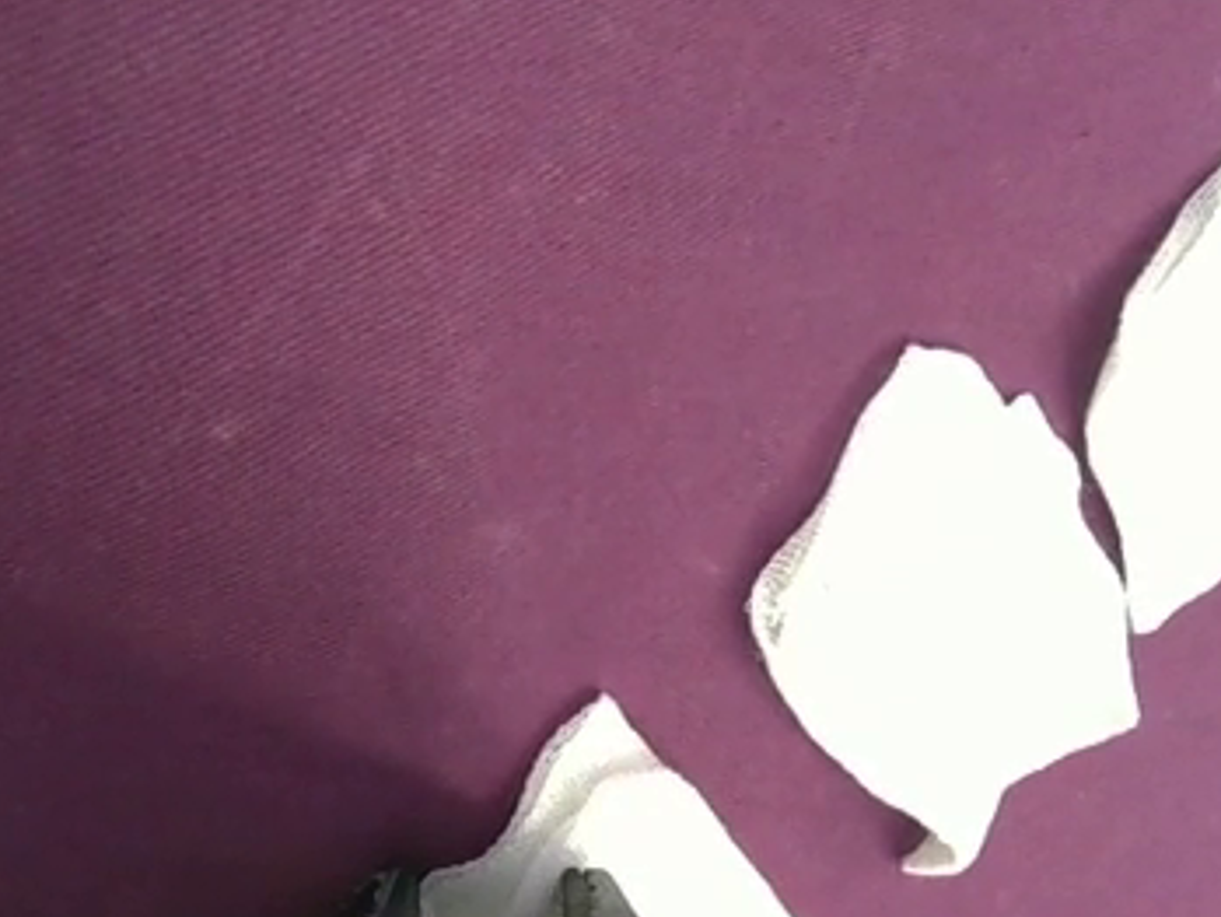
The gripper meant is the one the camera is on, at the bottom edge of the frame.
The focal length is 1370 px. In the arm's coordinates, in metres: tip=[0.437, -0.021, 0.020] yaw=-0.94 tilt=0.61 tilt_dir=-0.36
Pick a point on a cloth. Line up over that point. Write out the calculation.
Cloth: pixel (680, 908)
Where the gripper would land: (493, 884)
Error right in the picture: about 0.025 m
Error up in the picture: about -0.013 m
Picture right, in the arm's axes = (cos(yaw), sin(yaw)) = (cos(-0.94), sin(-0.94)) = (0.590, -0.808)
Picture up, in the arm's axes = (-sin(yaw), cos(yaw)) = (0.808, 0.590)
Move = error right * picture right + error up * picture up = 0.025 * (0.590, -0.808) + (-0.013) * (0.808, 0.590) = (0.004, -0.028) m
Goal = tip + move = (0.437, -0.021) + (0.004, -0.028) = (0.441, -0.049) m
Length of the move = sqrt(0.004^2 + (-0.028)^2) = 0.028 m
Already lined up (within 0.02 m)? 0.028 >= 0.02, so no
